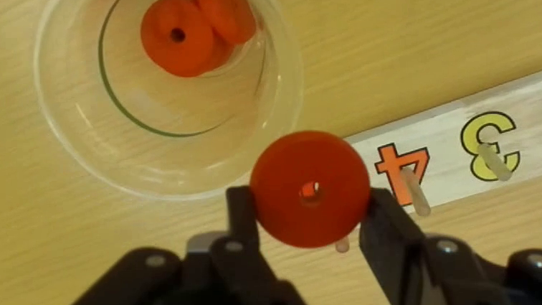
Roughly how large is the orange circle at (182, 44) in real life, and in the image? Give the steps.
Real size: about 4.1 cm
Edge pixels: (153, 3), (202, 73)
Size in pixels = sqrt((202 - 153)^2 + (73 - 3)^2) = 85 px
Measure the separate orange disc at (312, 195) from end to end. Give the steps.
Real size: about 3.6 cm
Edge pixels: (298, 132), (324, 245)
Size in pixels = sqrt((324 - 298)^2 + (245 - 132)^2) = 116 px
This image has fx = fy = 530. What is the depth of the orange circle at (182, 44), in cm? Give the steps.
Depth = focal length * real size / size in pixels = 530 * 4.1 / 85 = 25.6 cm
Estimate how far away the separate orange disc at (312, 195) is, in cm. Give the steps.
Depth = focal length * real size / size in pixels = 530 * 3.6 / 116 = 16.4 cm
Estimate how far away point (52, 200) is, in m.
0.337
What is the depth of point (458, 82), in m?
0.278
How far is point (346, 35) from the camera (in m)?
0.274
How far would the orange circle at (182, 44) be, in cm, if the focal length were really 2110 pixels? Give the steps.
Depth = focal length * real size / size in pixels = 2110 * 4.1 / 85 = 101.8 cm
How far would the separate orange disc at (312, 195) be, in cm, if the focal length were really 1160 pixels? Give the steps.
Depth = focal length * real size / size in pixels = 1160 * 3.6 / 116 = 36.0 cm
